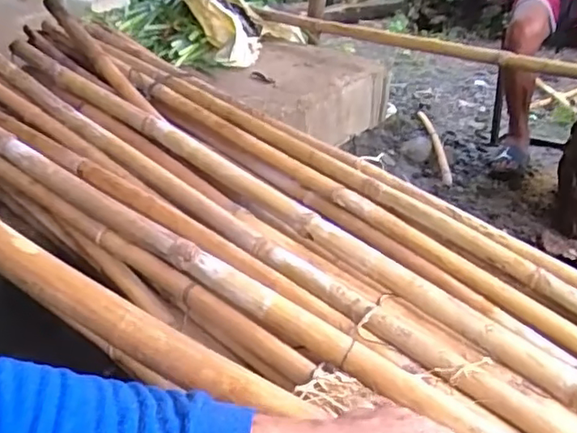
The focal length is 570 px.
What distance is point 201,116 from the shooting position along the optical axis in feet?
3.627

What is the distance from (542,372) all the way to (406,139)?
1.471 metres

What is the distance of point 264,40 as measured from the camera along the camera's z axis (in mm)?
2024

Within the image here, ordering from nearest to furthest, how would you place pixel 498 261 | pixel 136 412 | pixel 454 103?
pixel 136 412 < pixel 498 261 < pixel 454 103

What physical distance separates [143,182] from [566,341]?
0.657 metres

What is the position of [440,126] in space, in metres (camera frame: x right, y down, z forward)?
(0.630, -0.371, 2.317)

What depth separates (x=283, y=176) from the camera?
98.9cm

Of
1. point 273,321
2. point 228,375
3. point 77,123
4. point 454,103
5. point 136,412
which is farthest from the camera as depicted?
point 454,103

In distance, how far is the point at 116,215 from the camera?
31.75 inches

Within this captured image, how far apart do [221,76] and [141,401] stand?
60.02 inches

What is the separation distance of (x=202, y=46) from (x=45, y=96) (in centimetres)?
82.0

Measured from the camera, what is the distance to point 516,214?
59.68 inches

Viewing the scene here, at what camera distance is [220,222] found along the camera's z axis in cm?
83.3

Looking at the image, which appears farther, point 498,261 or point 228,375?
point 498,261

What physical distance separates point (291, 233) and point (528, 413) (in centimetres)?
40.6

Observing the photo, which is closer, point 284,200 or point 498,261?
point 498,261

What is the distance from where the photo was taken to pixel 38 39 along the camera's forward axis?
4.476 ft

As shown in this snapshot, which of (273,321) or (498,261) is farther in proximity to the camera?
(498,261)

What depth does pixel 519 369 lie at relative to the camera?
0.627m

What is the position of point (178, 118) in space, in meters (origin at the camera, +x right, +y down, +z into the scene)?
(-0.216, -0.193, 1.139)

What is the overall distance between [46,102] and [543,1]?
1.307 metres

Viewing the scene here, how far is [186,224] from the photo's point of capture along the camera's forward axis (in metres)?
0.826

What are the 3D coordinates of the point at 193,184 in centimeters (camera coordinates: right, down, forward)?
(-15.1, -5.0, 91.9)
